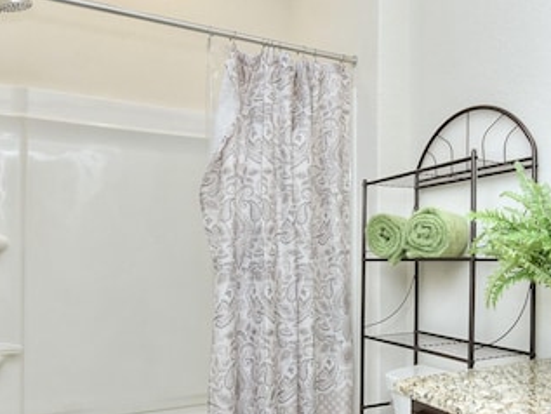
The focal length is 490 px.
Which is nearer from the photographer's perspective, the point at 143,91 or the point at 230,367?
the point at 230,367

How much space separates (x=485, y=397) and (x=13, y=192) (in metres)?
2.14

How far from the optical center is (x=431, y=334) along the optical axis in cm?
174

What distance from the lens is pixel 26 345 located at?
227 centimetres

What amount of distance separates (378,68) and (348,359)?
1132 millimetres

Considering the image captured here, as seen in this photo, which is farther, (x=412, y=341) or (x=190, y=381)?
(x=190, y=381)

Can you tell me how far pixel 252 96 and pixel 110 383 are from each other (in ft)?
4.82

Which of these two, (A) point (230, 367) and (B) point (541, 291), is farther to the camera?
(A) point (230, 367)

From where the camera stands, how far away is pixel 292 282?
1.79m

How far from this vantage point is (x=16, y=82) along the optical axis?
244 centimetres

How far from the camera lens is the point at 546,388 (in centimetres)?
90

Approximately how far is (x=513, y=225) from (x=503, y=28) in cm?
79

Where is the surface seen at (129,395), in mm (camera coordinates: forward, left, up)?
(2372, 662, -888)

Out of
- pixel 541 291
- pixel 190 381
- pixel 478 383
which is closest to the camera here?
pixel 478 383

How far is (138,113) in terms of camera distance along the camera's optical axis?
98.7 inches

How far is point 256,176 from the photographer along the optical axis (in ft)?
5.89

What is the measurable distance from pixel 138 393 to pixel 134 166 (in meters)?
1.07

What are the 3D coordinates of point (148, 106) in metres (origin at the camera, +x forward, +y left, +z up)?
(2.53, 0.57, 0.45)

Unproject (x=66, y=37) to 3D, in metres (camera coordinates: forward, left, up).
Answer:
(2.53, 0.91, 0.75)

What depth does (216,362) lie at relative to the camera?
5.49 feet

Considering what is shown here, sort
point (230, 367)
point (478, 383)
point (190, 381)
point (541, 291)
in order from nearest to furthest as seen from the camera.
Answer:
point (478, 383) < point (541, 291) < point (230, 367) < point (190, 381)

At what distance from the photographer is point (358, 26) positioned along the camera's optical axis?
212 cm

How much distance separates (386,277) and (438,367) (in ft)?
1.33
